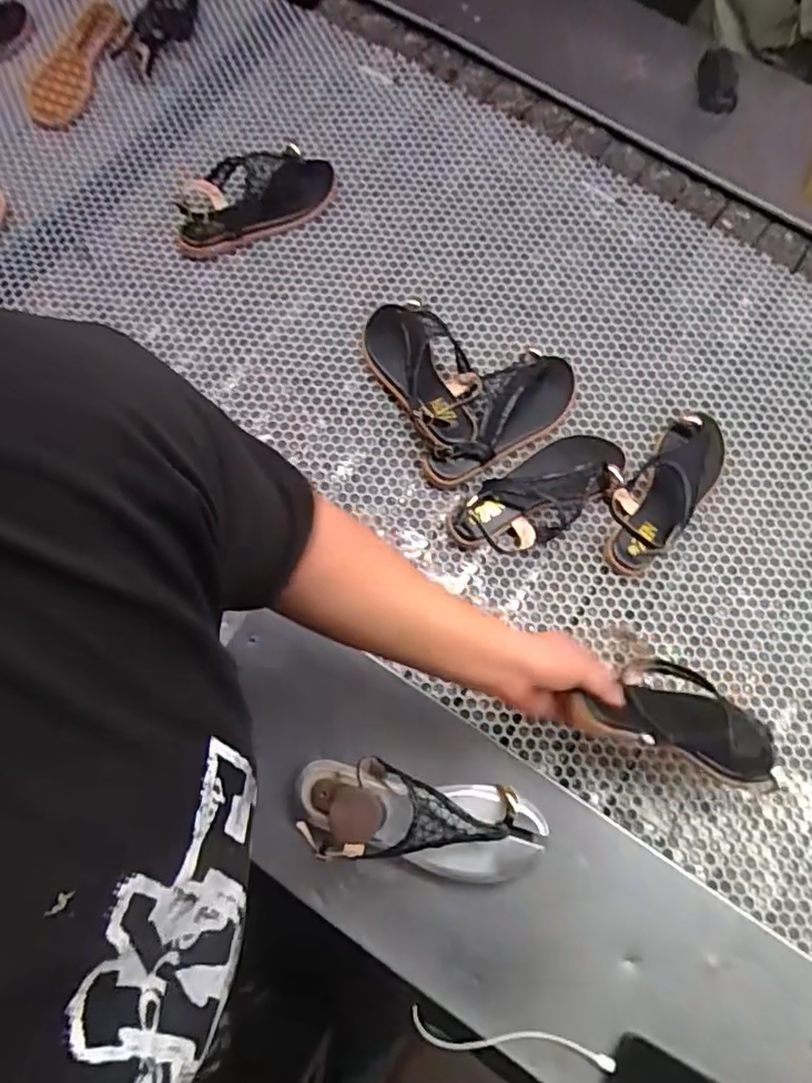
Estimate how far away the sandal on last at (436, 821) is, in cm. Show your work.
Edges: (294, 797), (547, 841)
Actual span: about 24.7 cm
Span in pixels = sqrt((547 - 294)^2 + (841 - 797)^2) = 257 px
Focal length: about 640 px
Distance = focal length * actual span / span in pixels = 640 * 24.7 / 257 = 61.5 cm
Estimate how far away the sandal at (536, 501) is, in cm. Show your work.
Edges: (459, 545), (622, 450)
Actual span: about 22.9 cm
Span in pixels = sqrt((622 - 459)^2 + (545 - 450)^2) = 189 px
Distance = focal length * actual span / span in pixels = 640 * 22.9 / 189 = 77.5 cm
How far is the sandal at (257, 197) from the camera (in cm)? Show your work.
Edges: (177, 228), (334, 171)
Actual span: about 23.8 cm
Span in pixels = sqrt((334 - 177)^2 + (228 - 171)^2) = 167 px
Distance = focal length * actual span / span in pixels = 640 * 23.8 / 167 = 91.2 cm
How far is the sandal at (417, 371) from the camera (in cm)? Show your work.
Edges: (379, 307), (472, 442)
Actual span: about 20.8 cm
Span in pixels = sqrt((472 - 379)^2 + (442 - 307)^2) = 164 px
Distance = focal length * actual span / span in pixels = 640 * 20.8 / 164 = 81.2 cm
